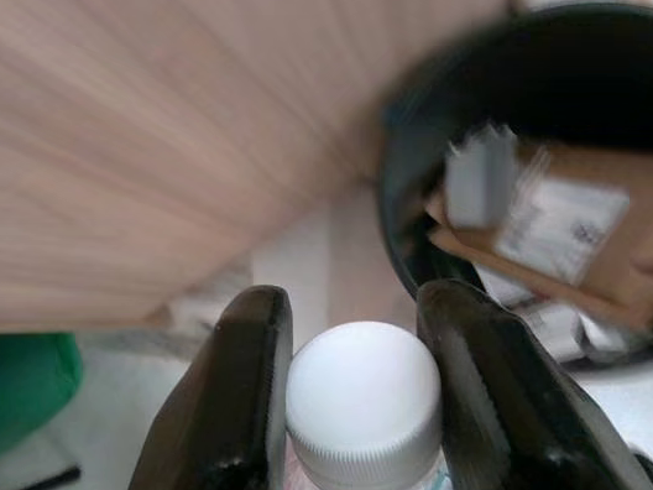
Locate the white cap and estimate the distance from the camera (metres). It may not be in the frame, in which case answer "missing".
(362, 407), 0.08 m

